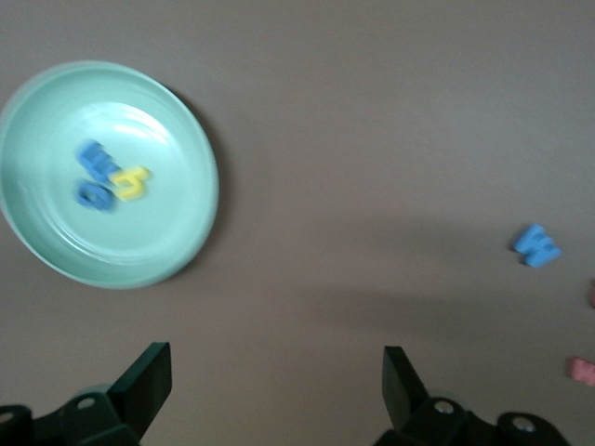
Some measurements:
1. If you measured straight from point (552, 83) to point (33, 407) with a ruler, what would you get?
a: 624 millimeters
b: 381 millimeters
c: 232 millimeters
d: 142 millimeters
a: 624 millimeters
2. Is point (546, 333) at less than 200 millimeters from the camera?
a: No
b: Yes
a: No
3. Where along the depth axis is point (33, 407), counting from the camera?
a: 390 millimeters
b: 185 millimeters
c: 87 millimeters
a: 390 millimeters
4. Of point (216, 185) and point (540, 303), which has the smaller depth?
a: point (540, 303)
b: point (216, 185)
b: point (216, 185)
